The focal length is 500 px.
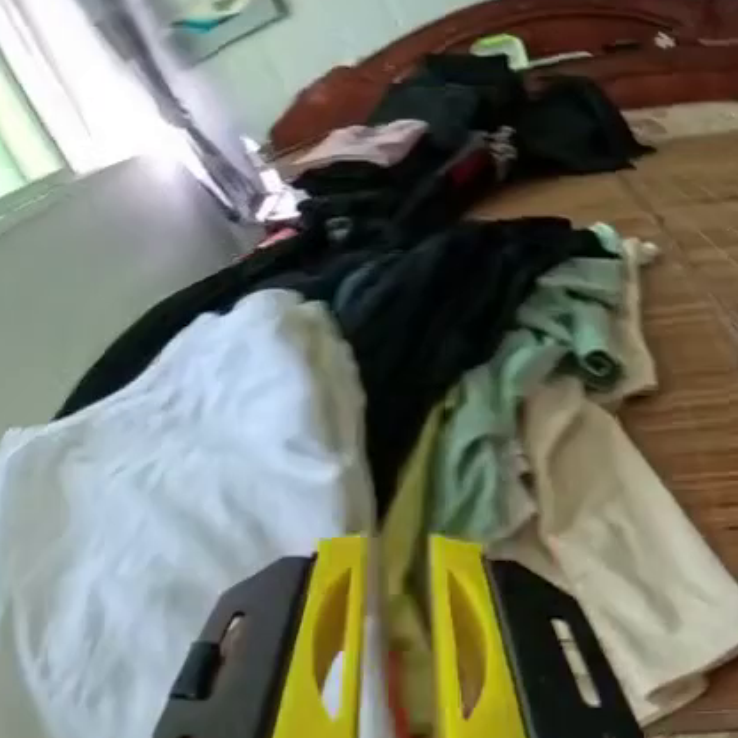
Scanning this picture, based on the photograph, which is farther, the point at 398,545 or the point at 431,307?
the point at 431,307

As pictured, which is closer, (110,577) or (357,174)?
(110,577)

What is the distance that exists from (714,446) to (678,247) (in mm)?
500

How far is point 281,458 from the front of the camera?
35.3cm

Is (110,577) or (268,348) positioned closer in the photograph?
(110,577)

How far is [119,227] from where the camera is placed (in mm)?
1836

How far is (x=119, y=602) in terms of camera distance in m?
0.298

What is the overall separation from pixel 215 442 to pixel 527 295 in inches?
13.79

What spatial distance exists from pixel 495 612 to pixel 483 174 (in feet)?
4.909

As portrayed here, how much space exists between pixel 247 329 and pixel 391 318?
134 millimetres

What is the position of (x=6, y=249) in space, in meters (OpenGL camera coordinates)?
(-1.103, 0.462, -1.374)

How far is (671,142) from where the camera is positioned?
1.428m

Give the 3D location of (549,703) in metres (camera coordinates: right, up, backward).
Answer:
(0.030, -0.052, -0.065)

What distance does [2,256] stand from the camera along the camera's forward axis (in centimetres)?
135.7

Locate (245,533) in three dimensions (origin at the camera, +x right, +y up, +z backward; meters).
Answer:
(-0.085, -0.107, -0.322)

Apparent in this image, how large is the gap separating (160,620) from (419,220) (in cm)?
106.0

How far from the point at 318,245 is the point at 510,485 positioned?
579 mm

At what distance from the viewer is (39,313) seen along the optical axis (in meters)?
1.443

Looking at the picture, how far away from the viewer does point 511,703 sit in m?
0.066

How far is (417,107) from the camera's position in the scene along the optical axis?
137.2 centimetres

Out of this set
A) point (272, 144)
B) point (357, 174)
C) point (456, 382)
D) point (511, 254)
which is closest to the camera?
point (456, 382)

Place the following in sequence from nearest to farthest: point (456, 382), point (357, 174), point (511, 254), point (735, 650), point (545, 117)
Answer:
point (735, 650), point (456, 382), point (511, 254), point (357, 174), point (545, 117)

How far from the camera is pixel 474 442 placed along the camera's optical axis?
15.63 inches
